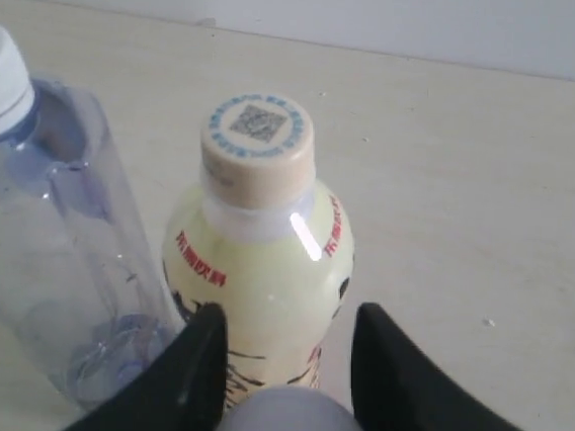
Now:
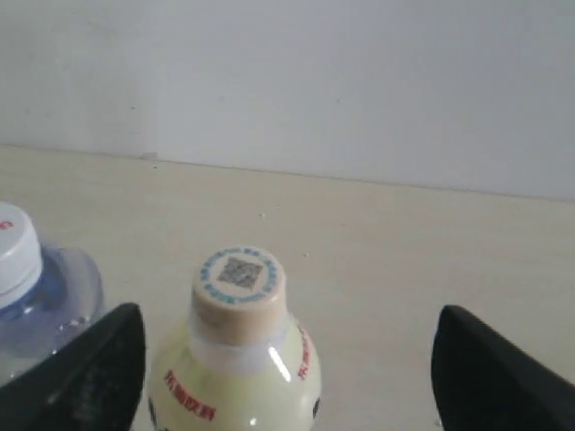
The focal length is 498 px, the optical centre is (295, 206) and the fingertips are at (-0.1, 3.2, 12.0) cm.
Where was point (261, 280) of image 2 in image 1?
[282, 133]
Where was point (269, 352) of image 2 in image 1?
[291, 220]
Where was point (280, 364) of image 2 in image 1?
[305, 236]
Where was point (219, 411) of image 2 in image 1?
[230, 278]
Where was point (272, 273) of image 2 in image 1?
[297, 127]
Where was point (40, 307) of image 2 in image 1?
[34, 145]
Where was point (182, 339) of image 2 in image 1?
[196, 200]
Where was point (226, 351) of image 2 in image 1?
[238, 214]
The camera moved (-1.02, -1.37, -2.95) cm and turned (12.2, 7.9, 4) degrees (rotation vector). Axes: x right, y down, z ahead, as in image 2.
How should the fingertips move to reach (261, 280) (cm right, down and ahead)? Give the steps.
In image 1: (282, 133)
Lens distortion: small
With the camera's turn undone = (282, 133) rotated by (-12.2, -7.9, -4) degrees = (211, 243)
Parallax in x = 211 − 261 = -50 px
Pixels from centre = 211 − 295 = -84 px
Depth = (focal length × move right − pixels from centre × move ahead) / parallax = (498 × (-1.02) − (-84) × (-2.95)) / (-50) = (-507.96 − 247.8) / (-50) = -755.76 / (-50) = 15.1 cm
Right of the camera = (x − centre x) × depth / focal length = (261 − 295) × 15.1 / 498 = -1.0 cm
Down from the camera = (y − centre y) × depth / focal length = (280 − 206) × 15.1 / 498 = 2.2 cm
From the fingertips = (right, down, depth) − fingertips = (-1.0, 2.2, 15.1) − (-0.1, 3.2, 12.0) = (-0.9, -1.0, 3.1) cm
Would the fingertips close on that exact spot? no
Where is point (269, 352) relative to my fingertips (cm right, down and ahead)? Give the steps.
In image 1: (291, 220)
Lens distortion: small
With the camera's turn undone = (291, 220) rotated by (-12.2, -7.9, -4) degrees = (225, 332)
Parallax in x = 225 − 269 = -44 px
Pixels from centre = 225 − 295 = -70 px
Depth = (focal length × move right − pixels from centre × move ahead) / parallax = (498 × (-1.02) − (-70) × (-2.95)) / (-44) = (-507.96 − 206.5) / (-44) = -714.46 / (-44) = 16.2 cm
Right of the camera = (x − centre x) × depth / focal length = (269 − 295) × 16.2 / 498 = -0.8 cm
Down from the camera = (y − centre y) × depth / focal length = (352 − 206) × 16.2 / 498 = 4.7 cm
From the fingertips = (right, down, depth) − fingertips = (-0.8, 4.7, 16.2) − (-0.1, 3.2, 12.0) = (-0.7, 1.5, 4.2) cm
Would the fingertips close on that exact spot? no
